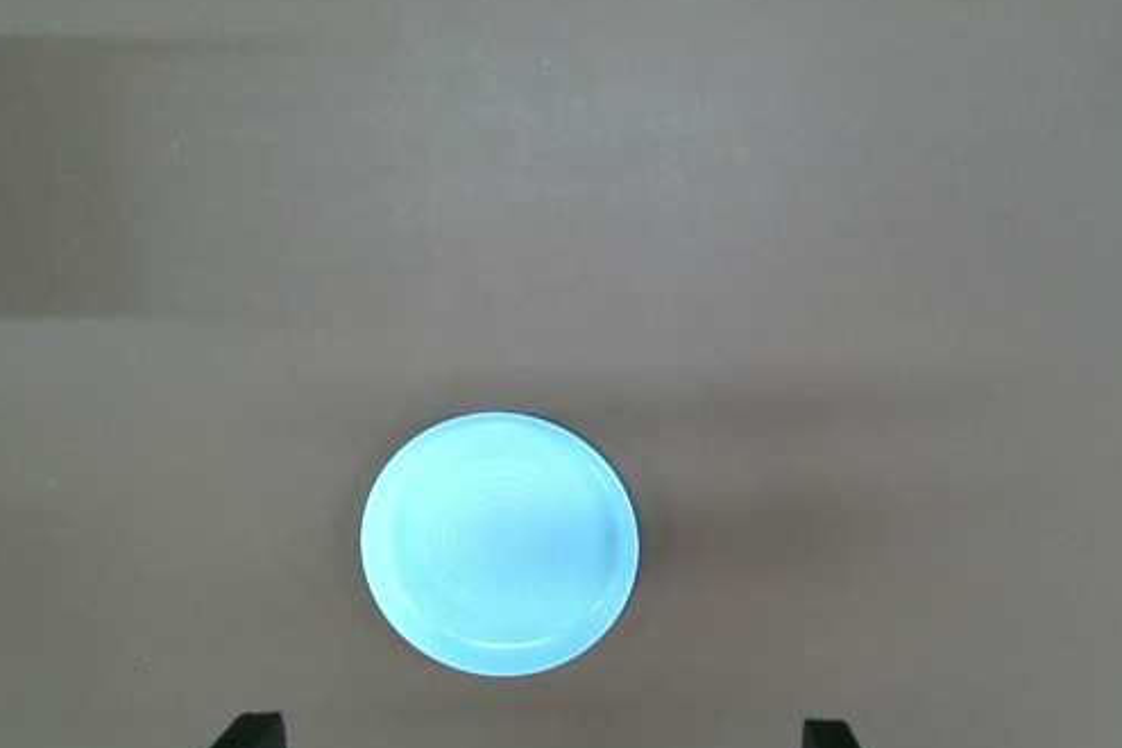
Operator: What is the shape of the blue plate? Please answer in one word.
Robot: Round
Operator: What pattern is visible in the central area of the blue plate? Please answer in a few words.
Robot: Faint concentric rings
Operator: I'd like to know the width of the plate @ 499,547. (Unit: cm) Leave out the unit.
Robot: 18.8
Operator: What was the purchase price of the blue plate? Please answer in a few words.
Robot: The photo cannot show this.
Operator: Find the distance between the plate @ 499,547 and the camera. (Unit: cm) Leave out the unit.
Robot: 60.1
